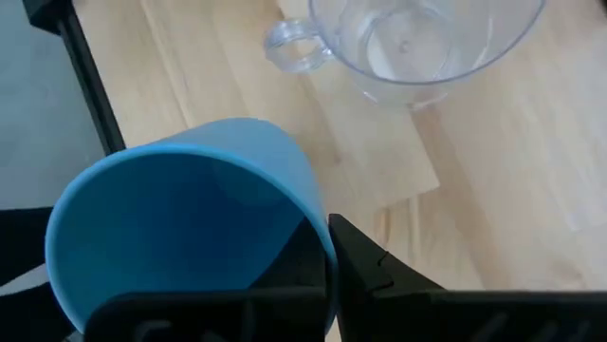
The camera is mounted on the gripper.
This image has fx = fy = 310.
How much farther from the camera is the point at (601, 137) than the bright-blue cup near (180, 228)? In centimetres, please.

2.3

Where along the depth axis is the point at (599, 62), counting from the camera? In centimetres, please.

15.5

How far is the point at (539, 270) from where the picture was taken? In centimetres, please.

16.5

From where this photo was taken, how far away is the point at (418, 181)? In centimetres, please.

18.0

Length of the straight line joining the point at (599, 62) and the bright-blue cup near (180, 228)? In centimetres, please.

22.0

Distance of the point at (576, 100) from the lens? In centimetres, please.

15.8

How far do you reckon the point at (418, 181) is from the point at (601, 137)? In centimetres, please.

9.1

